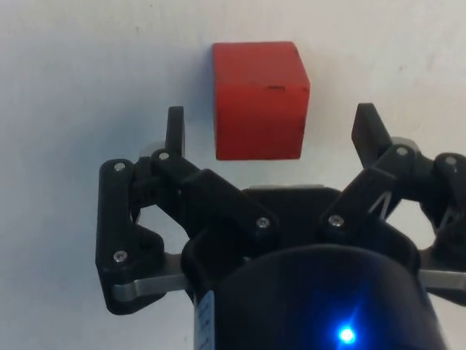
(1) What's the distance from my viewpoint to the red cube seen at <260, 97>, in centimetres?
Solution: The distance from the camera to the red cube seen at <260, 97> is 25.1 cm.
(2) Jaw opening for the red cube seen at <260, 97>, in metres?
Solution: The red cube seen at <260, 97> is approximately 0.049 m in width.
